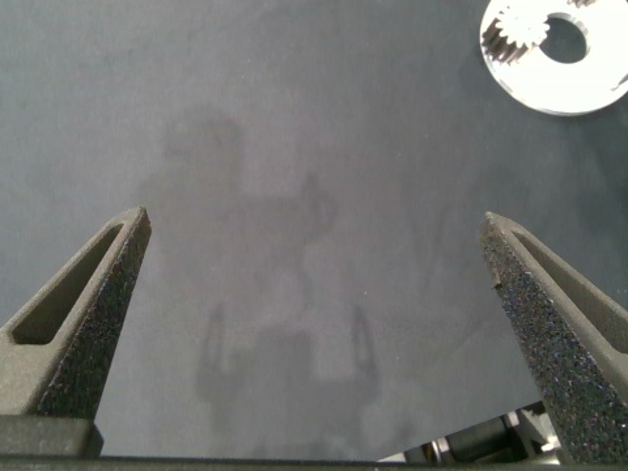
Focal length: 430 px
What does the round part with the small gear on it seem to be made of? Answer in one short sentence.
It seems to be made of shiny, silvery metal.

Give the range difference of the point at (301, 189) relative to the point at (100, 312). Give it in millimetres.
about 238 mm

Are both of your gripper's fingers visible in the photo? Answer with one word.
Yes

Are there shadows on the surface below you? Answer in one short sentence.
Yes, soft shadows fall across the surface, including some between your gripper fingers.

